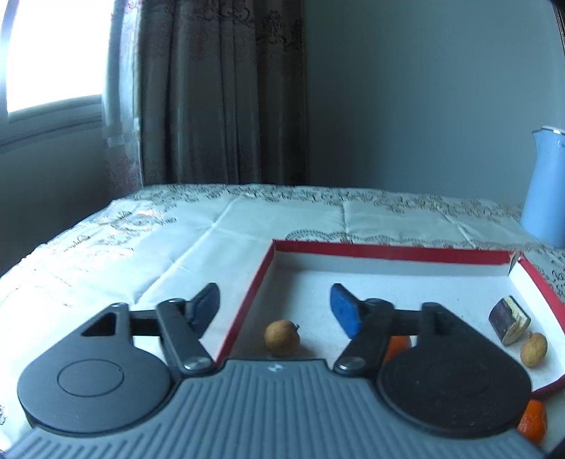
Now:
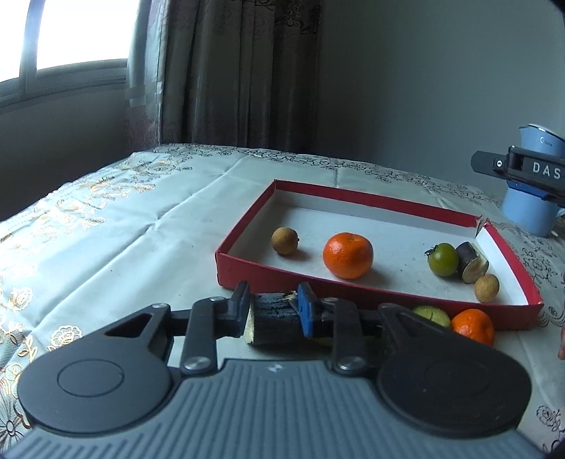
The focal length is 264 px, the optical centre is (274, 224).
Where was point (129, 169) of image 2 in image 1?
[107, 224]
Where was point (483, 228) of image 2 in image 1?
[517, 263]
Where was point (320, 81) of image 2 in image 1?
[310, 100]
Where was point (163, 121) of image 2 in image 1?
[144, 161]
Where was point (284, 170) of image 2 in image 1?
[282, 213]
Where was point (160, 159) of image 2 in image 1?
[141, 208]
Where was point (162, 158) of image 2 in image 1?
[143, 206]
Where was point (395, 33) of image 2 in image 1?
[383, 40]
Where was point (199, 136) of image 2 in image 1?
[185, 174]
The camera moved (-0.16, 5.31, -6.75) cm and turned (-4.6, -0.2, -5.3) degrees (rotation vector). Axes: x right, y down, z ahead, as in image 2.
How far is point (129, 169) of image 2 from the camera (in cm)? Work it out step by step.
In image 1: (107, 224)
Lens distortion: too large to triangulate
Estimated depth ≈ 47.8 cm
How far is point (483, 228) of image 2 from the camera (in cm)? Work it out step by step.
In image 1: (517, 263)
Lens distortion: too large to triangulate
Estimated depth ≈ 29.4 cm
